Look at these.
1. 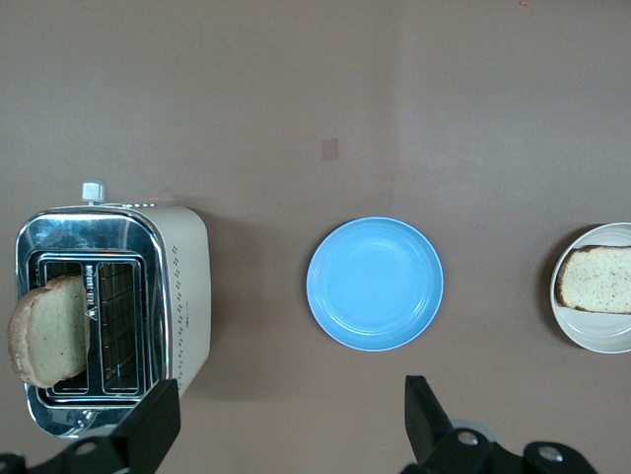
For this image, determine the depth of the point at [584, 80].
54.9 cm.

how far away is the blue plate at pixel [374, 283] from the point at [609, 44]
48.1 cm.

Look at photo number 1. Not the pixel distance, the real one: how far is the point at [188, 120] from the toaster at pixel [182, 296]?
26.2 cm.

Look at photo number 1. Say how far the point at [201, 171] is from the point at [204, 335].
23.3 cm.

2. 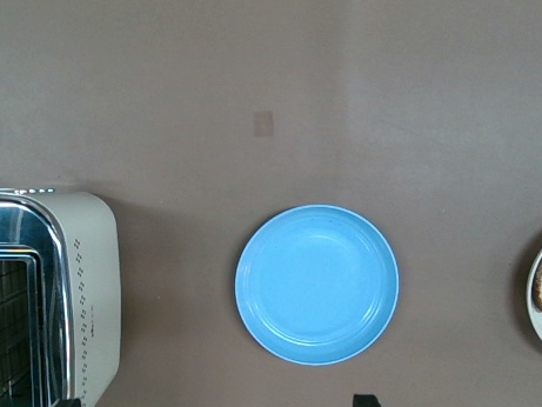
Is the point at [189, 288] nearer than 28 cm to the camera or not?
No.

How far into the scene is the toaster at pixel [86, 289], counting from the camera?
41.9 cm.

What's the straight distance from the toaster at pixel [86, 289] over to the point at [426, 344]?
42.2 cm.

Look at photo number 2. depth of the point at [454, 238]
58.1 cm.

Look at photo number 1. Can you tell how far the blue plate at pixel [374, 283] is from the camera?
57.0 cm.

